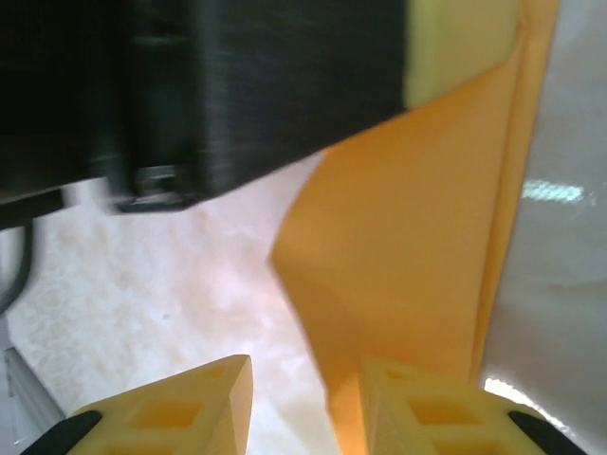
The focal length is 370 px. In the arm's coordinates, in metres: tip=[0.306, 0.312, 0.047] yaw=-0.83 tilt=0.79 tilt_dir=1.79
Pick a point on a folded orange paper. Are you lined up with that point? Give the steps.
Folded orange paper: pixel (408, 237)
Where the gripper would land, going straight down: (372, 336)
Gap right in the image: about 0.012 m
Gap up in the image: about 0.032 m
Image right, in the arm's axes = (cos(yaw), sin(yaw)) = (cos(-0.83), sin(-0.83)) = (0.675, -0.738)
Image up, in the arm's axes = (-sin(yaw), cos(yaw)) = (0.738, 0.675)
Move = gap right * image right + gap up * image up = 0.012 * (0.675, -0.738) + 0.032 * (0.738, 0.675) = (0.032, 0.013) m
Target = tip + move = (0.306, 0.312) + (0.032, 0.013) = (0.338, 0.325) m
Distance to move = sqrt(0.032^2 + 0.013^2) = 0.035 m
Lined up (within 0.02 m)? 0.035 >= 0.02, so no
